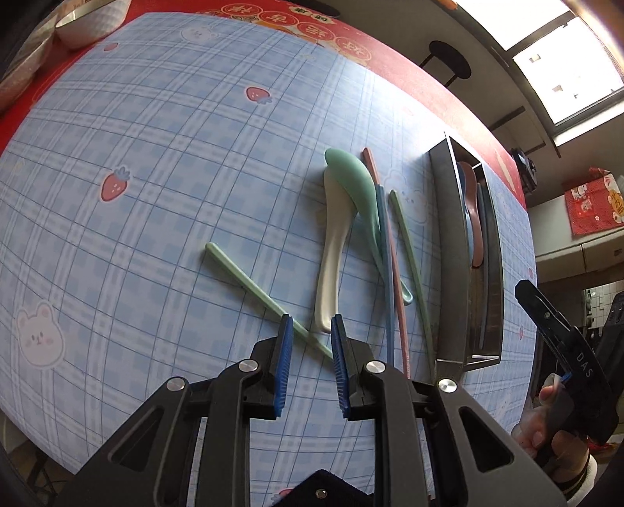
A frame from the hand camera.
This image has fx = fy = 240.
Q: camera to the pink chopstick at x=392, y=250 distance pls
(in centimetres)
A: Approximately 19.3cm.
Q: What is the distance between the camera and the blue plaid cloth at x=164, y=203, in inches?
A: Depth: 5.7in.
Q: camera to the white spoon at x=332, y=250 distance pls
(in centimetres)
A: Its depth is about 18.0cm.
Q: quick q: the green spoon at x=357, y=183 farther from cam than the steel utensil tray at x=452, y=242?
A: No
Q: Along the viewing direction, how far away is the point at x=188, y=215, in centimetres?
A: 15.1cm or so.
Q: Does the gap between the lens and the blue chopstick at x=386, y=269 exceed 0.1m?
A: Yes
